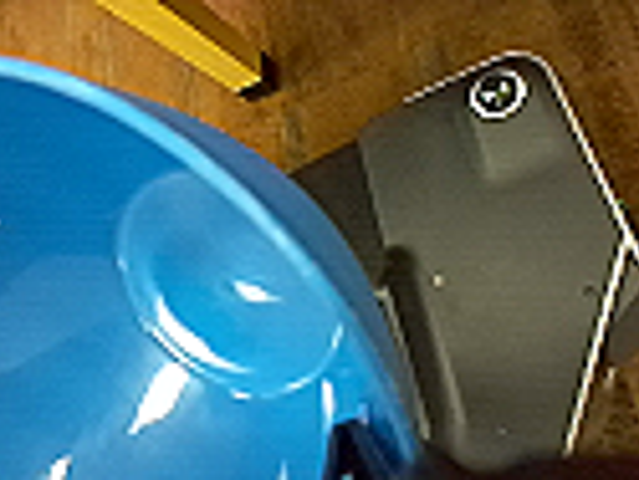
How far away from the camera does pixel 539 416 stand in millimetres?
422

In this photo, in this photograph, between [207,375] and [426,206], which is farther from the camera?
[426,206]

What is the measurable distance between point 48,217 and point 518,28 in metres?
0.827

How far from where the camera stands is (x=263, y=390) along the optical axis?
18.2 cm

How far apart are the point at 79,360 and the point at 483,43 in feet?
2.721

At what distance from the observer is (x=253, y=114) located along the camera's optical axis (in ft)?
3.470

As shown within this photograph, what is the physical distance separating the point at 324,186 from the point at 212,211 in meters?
0.505

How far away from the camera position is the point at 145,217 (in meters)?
0.169

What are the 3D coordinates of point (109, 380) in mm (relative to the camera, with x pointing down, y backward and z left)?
(57, -185, 85)

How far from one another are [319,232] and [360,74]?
0.883 meters

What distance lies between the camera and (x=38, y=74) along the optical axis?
0.103 m

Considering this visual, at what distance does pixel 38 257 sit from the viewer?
0.166 metres

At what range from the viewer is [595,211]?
434 millimetres

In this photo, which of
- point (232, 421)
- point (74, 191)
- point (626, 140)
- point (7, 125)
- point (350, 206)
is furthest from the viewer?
point (626, 140)

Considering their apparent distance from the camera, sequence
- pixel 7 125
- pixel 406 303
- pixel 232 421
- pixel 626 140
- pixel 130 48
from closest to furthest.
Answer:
pixel 7 125, pixel 232 421, pixel 406 303, pixel 626 140, pixel 130 48

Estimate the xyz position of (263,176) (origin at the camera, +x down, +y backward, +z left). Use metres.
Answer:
(-0.015, -0.106, 0.013)

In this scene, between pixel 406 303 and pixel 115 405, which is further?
pixel 406 303

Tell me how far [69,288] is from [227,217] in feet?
0.234

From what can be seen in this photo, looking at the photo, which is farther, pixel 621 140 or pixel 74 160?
pixel 621 140

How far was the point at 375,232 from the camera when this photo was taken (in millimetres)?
581

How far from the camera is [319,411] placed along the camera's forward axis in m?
0.169

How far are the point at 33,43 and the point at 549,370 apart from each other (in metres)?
1.986

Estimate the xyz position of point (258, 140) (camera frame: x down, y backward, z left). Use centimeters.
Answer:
(-22.7, -104.5, 14.0)
